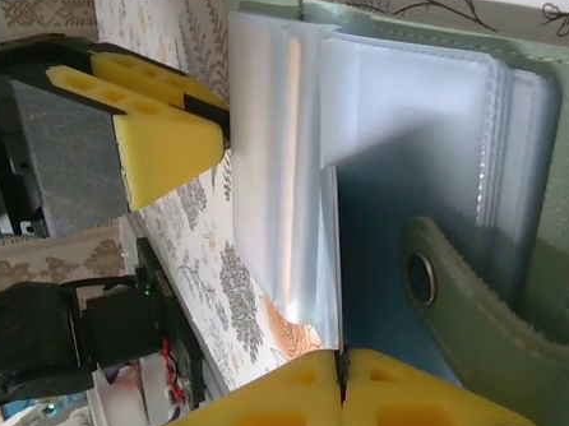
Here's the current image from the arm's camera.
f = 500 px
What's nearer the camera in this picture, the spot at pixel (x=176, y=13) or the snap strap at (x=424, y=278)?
the snap strap at (x=424, y=278)
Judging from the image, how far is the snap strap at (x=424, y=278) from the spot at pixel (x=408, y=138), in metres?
0.028m
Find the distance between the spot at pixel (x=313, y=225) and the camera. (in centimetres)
14.7cm
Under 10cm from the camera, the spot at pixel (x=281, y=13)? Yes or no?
no
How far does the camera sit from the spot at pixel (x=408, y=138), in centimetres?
9.8cm
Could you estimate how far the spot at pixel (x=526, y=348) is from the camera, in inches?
2.9in
